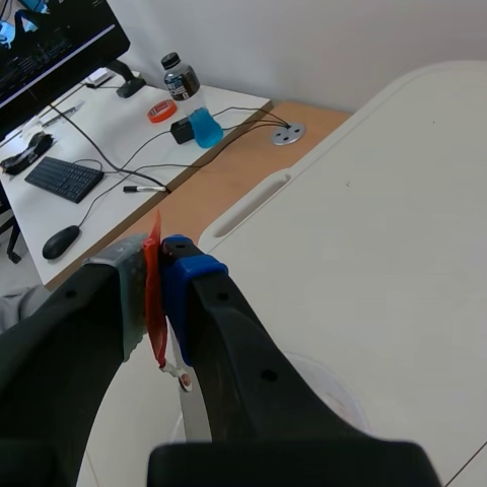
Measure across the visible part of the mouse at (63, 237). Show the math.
True size ≈ 10.2 cm
Edge pixels: (44, 257), (75, 226)
Size in the image = sqrt((75 - 44)^2 + (257 - 226)^2) = 44 px
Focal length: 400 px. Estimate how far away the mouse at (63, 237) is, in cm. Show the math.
Depth = focal length * true size / size in the image = 400 * 10.2 / 44 = 92.7 cm
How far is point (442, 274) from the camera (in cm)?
27.8
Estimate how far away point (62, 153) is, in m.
1.39
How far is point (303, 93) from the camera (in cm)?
88.8
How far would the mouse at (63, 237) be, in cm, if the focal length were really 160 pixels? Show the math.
Depth = focal length * true size / size in the image = 160 * 10.2 / 44 = 37.1 cm
